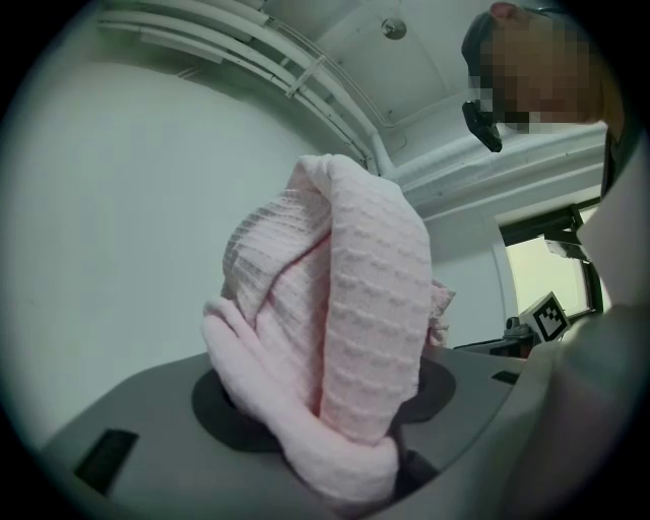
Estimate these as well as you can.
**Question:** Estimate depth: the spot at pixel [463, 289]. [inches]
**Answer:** The camera sees the spot at pixel [463, 289] at a depth of 34.0 inches.

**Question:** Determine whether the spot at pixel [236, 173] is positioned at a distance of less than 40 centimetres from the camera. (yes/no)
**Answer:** no

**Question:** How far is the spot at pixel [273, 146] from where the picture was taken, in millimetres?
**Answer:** The spot at pixel [273, 146] is at a depth of 918 millimetres.

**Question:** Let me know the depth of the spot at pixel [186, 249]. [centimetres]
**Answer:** Measured from the camera, the spot at pixel [186, 249] is 48.4 centimetres away.

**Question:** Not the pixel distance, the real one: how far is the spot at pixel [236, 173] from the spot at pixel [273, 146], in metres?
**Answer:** A string stretched from the spot at pixel [236, 173] to the spot at pixel [273, 146] would measure 0.426 metres.

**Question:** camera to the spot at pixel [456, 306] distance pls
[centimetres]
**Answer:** Seen from the camera, the spot at pixel [456, 306] lies at a depth of 87.4 centimetres.

